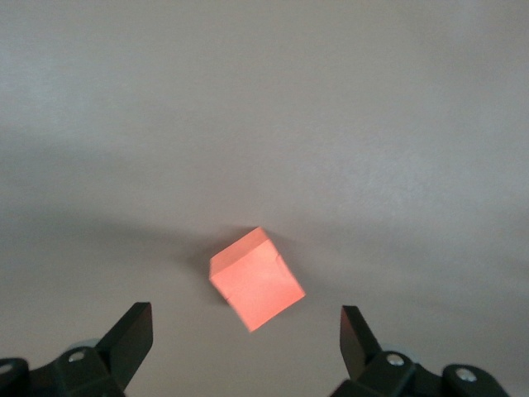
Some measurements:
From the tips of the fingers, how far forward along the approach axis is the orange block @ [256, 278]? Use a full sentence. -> Along the tool axis, the orange block @ [256, 278] sits beyond the tool tip by 106 millimetres.
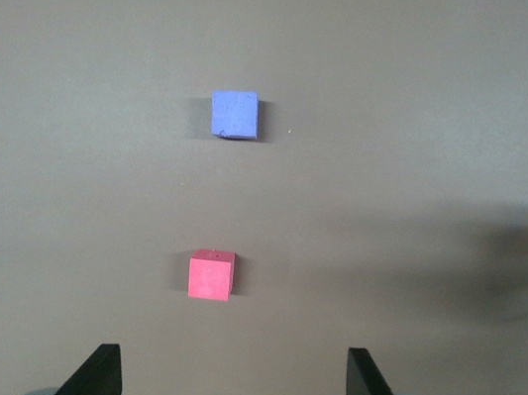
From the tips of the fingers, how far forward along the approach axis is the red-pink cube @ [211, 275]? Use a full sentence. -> Along the tool axis, the red-pink cube @ [211, 275] sits beyond the tool tip by 390 millimetres.
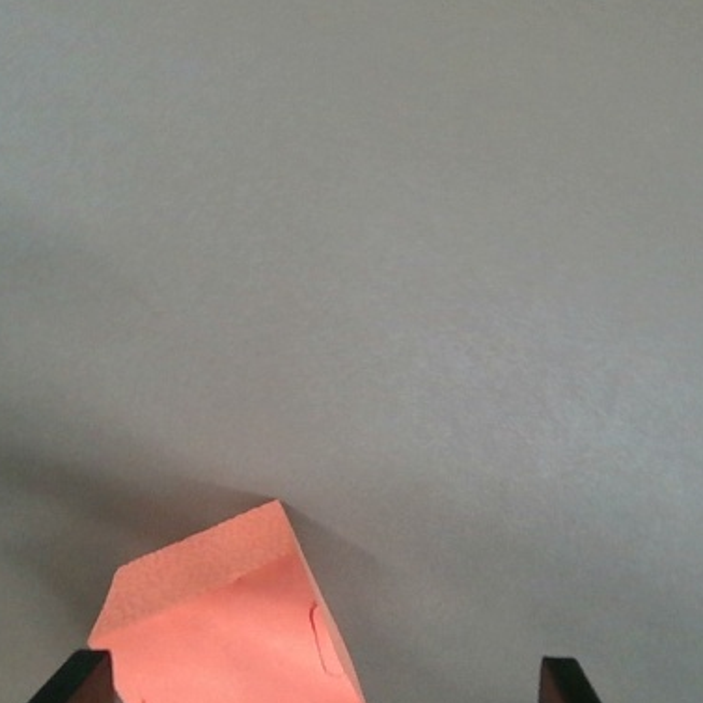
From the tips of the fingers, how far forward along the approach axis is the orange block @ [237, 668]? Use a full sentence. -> Along the tool axis, the orange block @ [237, 668] sits beyond the tool tip by 28 millimetres.
